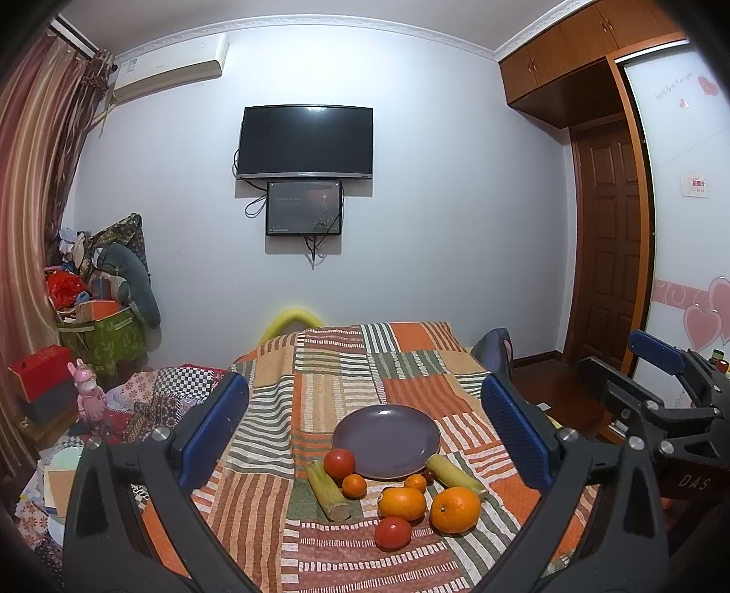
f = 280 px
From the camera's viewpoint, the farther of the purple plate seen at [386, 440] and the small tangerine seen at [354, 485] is the purple plate.
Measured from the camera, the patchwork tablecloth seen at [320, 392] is 2.0 ft away.
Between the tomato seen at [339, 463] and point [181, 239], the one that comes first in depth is the tomato seen at [339, 463].
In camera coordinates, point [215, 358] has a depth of 4.8 ft.
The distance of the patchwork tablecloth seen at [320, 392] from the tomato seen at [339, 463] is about 0.8 ft.
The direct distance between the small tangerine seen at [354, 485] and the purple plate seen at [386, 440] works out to 0.5 ft.
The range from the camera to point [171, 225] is 4.2 ft.
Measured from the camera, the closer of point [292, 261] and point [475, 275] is point [292, 261].
